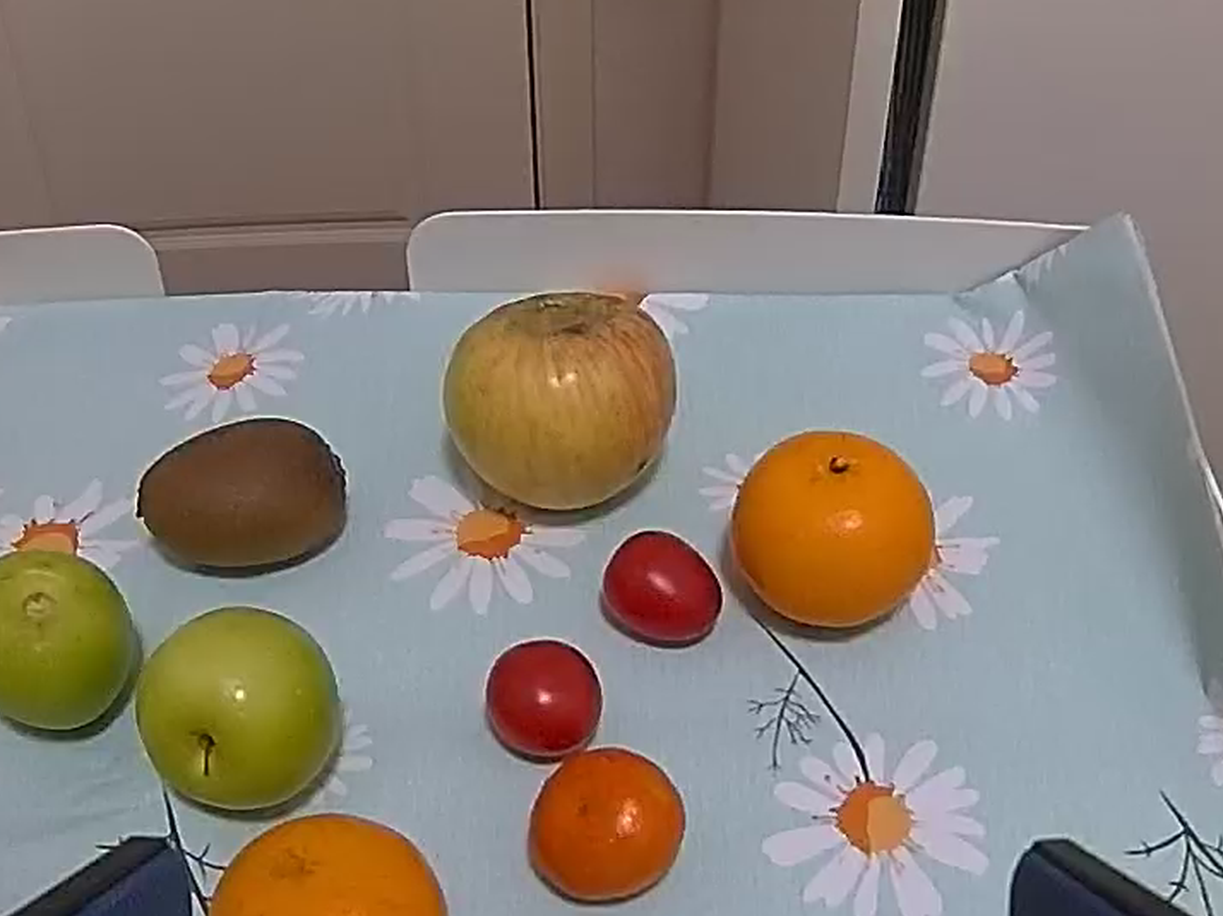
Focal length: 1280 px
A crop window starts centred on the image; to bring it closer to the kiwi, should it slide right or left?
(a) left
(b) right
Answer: (a) left
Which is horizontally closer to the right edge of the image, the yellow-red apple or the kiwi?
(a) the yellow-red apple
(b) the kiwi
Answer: (a) the yellow-red apple
